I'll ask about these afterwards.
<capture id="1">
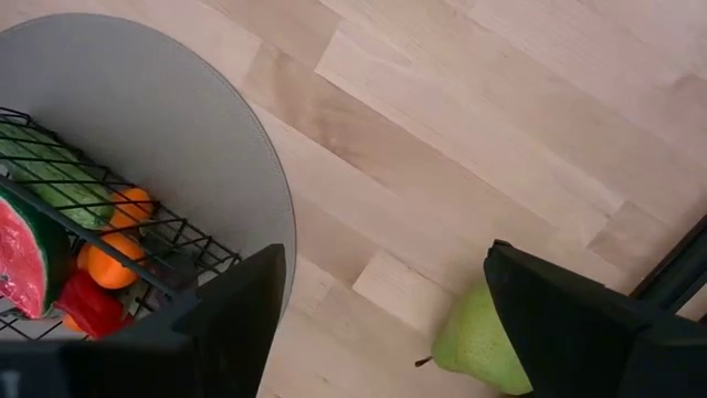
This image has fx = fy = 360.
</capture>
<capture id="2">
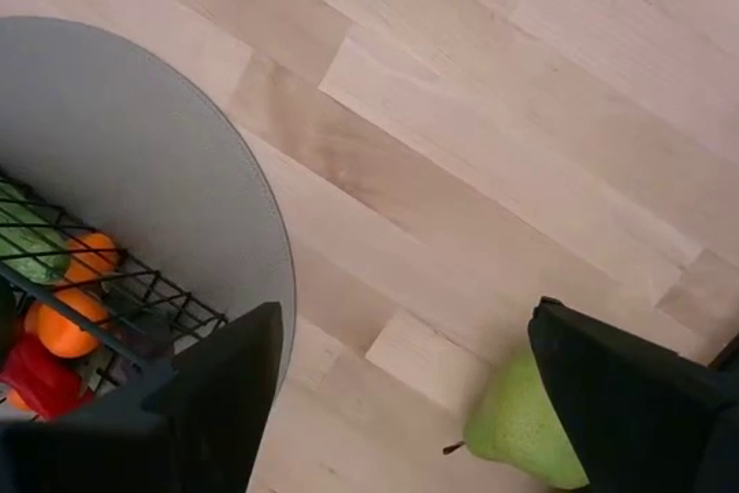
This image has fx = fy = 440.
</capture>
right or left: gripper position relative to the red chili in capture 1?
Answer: Right.
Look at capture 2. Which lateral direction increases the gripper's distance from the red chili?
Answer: Right.
